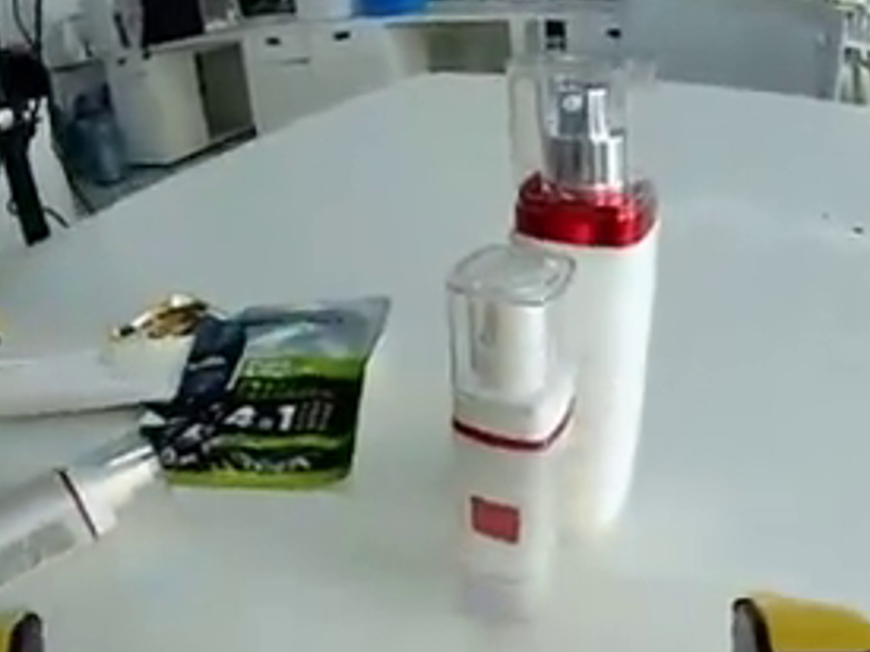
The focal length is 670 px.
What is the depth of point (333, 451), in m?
0.289
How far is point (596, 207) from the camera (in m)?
0.169
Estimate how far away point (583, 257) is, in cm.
17.3
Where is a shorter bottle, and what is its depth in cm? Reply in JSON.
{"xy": [507, 375], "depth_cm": 15.6}
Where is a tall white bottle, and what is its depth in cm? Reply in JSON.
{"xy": [586, 194], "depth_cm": 17.1}
